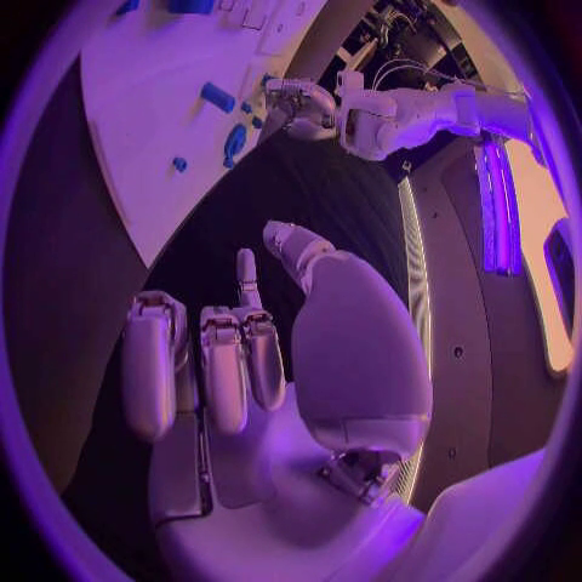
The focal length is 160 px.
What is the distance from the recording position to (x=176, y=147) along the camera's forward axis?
13.8 centimetres

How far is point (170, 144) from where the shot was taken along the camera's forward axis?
0.411 feet

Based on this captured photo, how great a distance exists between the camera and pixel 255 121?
299 millimetres

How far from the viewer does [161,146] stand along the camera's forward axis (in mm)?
114

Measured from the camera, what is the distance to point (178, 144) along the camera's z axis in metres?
0.139

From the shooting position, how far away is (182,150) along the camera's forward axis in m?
0.154
